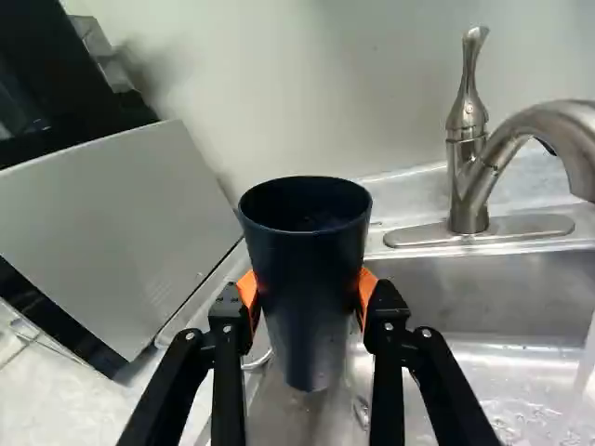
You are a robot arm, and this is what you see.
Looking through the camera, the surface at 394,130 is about 41 cm away.
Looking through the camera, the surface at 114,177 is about 34 cm away.
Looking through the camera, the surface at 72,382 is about 38 cm away.
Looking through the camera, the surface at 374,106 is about 40 cm away.
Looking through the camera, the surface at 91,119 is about 34 cm away.
